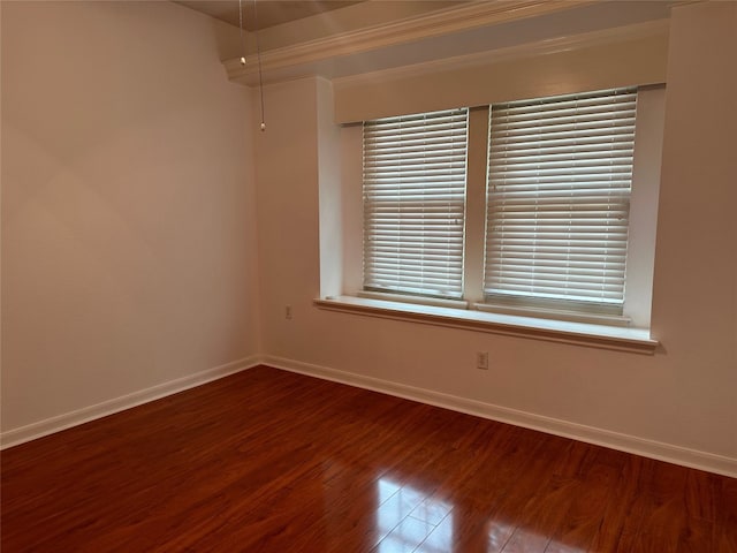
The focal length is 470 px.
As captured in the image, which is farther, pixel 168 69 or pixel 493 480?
pixel 168 69

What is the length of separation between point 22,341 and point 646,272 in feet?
12.0

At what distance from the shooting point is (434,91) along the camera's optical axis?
329cm

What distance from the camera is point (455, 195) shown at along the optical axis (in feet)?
11.2

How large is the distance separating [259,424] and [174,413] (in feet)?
2.09

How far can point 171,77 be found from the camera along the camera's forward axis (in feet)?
10.8

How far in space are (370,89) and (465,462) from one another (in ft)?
8.83

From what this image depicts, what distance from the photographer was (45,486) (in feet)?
7.54

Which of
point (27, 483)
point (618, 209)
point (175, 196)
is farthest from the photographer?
point (175, 196)

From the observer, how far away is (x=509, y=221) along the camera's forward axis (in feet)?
10.5

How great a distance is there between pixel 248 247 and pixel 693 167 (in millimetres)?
3159

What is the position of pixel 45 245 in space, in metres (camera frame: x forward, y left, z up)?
(2.72, 1.88, 0.18)

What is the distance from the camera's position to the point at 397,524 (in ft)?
6.65

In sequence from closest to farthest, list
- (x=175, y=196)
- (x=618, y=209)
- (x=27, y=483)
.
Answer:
(x=27, y=483), (x=618, y=209), (x=175, y=196)

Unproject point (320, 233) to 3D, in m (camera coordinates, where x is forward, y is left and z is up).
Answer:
(3.75, 0.38, 0.35)

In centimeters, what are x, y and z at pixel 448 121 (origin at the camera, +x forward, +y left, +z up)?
(338, -58, 112)

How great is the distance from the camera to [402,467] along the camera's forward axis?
2498 millimetres

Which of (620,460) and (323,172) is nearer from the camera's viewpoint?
(620,460)

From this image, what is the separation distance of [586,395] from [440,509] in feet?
3.92

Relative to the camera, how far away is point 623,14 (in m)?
2.47

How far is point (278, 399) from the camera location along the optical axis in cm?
339

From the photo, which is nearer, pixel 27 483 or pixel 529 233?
pixel 27 483

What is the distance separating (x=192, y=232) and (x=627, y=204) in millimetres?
2974
